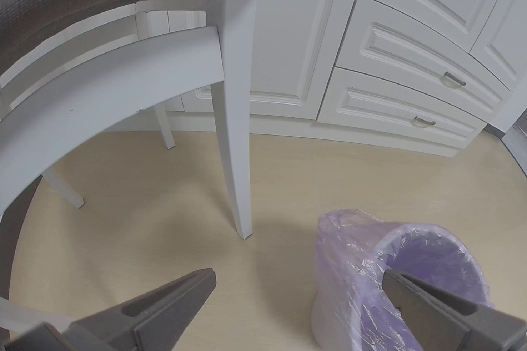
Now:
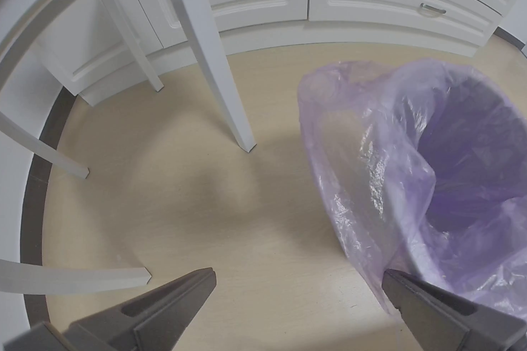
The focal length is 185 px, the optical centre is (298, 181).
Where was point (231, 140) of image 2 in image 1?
[230, 223]
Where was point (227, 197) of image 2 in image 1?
[219, 276]
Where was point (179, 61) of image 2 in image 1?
[196, 126]
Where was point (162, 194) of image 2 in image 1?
[157, 257]
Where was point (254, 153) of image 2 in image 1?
[249, 242]
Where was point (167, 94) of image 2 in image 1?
[178, 156]
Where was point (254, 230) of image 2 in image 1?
[239, 311]
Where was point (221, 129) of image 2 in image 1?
[223, 210]
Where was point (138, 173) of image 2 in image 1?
[136, 227]
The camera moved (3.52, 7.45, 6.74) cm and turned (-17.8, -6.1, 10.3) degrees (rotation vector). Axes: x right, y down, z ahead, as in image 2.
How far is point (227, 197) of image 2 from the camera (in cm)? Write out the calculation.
Same point in image 1: (219, 276)
Lens distortion: too large to triangulate
Depth by eye ≈ 32.7 cm
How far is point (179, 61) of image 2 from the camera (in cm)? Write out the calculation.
Same point in image 1: (196, 126)
Lens distortion: too large to triangulate
Depth by eye ≈ 43.1 cm
